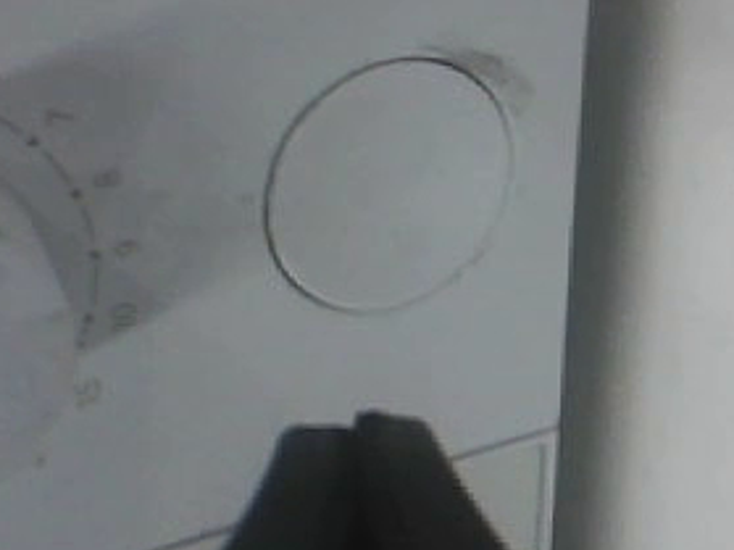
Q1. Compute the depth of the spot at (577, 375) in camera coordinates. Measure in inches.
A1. 8.8

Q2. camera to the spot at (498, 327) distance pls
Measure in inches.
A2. 7.4

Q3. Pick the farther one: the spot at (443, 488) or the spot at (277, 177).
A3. spot at (277, 177)

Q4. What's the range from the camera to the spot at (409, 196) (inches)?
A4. 6.7

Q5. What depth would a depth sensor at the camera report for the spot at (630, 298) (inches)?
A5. 8.0

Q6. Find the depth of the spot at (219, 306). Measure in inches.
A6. 6.5

